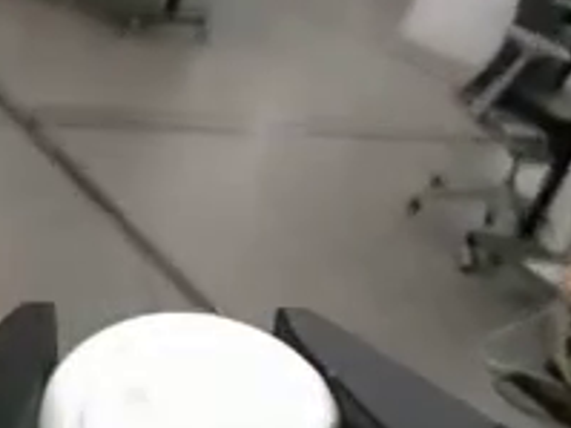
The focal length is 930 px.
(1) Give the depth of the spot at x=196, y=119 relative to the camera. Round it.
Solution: about 419 cm
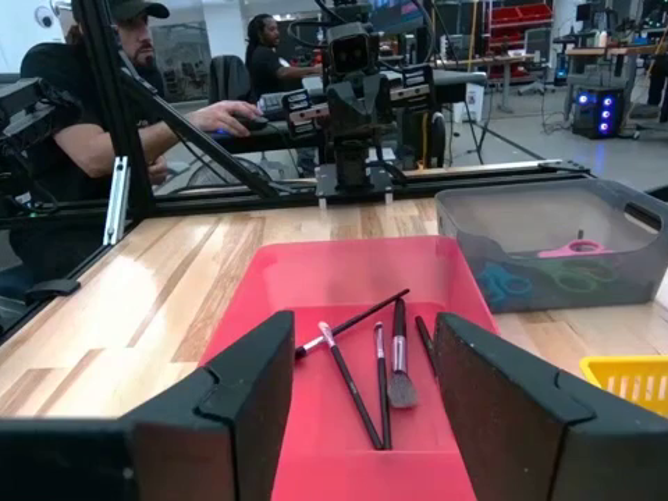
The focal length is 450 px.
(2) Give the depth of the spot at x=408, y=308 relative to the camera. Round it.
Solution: about 44 cm
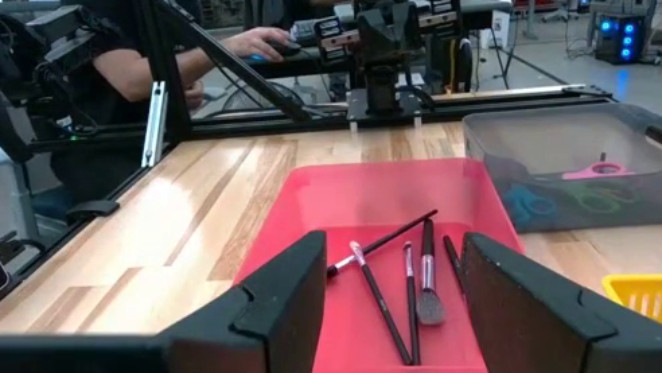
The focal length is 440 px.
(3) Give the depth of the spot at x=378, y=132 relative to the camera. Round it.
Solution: about 72 cm
